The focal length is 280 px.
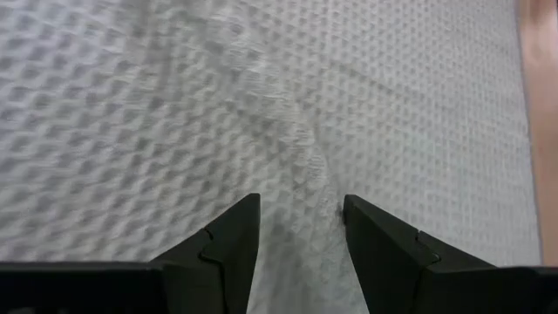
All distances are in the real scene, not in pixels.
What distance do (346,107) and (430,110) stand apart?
0.224 ft

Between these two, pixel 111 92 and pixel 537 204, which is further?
pixel 537 204

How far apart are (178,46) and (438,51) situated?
0.571 ft

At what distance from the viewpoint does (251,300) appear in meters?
0.110

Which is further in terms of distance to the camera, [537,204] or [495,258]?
[537,204]

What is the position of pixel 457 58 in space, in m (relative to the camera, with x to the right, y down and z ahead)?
(0.128, -0.073, 0.203)

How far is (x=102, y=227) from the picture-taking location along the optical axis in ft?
0.317

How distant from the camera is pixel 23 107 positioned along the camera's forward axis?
0.094 meters

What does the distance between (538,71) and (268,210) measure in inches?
11.47

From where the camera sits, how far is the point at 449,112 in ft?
0.619

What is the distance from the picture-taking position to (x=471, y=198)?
7.25 inches

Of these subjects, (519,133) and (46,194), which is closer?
(46,194)

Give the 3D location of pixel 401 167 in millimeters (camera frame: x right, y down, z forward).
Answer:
(69, 5, 161)

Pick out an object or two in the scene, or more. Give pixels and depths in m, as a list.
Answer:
- grey towel (261,87): 0.124 m

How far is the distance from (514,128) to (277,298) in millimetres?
229

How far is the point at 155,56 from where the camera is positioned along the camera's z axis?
11.3cm

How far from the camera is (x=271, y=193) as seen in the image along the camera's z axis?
121 mm

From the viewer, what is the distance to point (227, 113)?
0.120 meters
